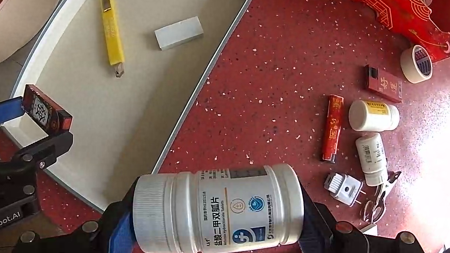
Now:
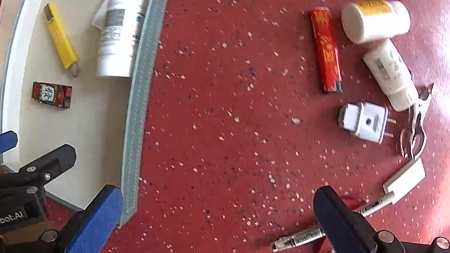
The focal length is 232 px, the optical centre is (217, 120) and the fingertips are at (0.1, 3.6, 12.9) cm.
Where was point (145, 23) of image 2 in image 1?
[212, 60]
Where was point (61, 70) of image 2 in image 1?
[102, 62]
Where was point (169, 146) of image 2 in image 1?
[188, 167]
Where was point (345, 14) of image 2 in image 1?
[354, 106]
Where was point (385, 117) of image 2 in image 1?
[359, 189]
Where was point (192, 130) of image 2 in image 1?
[213, 160]
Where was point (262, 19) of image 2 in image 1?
[293, 90]
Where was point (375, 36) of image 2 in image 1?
[369, 128]
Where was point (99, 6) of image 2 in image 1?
[161, 21]
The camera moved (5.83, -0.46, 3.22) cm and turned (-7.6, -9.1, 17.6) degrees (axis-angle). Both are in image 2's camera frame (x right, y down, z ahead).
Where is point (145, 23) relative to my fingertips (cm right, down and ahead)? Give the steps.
Match in image 1: (212, 60)
Lens distortion: too large to triangulate
Estimated depth ~ 14.8 cm
Right of the camera ~ -5.1 cm
Down from the camera ~ -6.8 cm
From the fingertips = (right, down, depth) - fingertips = (-5.1, -6.8, 14.8) - (0.1, 3.6, 12.9) = (-5.2, -10.4, 1.9) cm
Between the fingers? no
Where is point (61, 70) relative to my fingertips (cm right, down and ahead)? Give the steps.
Match in image 1: (102, 62)
Lens distortion: too large to triangulate
Estimated depth ~ 19.9 cm
Right of the camera ~ -16.3 cm
Down from the camera ~ -5.2 cm
From the fingertips = (right, down, depth) - fingertips = (-16.3, -5.2, 19.9) - (0.1, 3.6, 12.9) = (-16.4, -8.8, 7.0) cm
Between the fingers? no
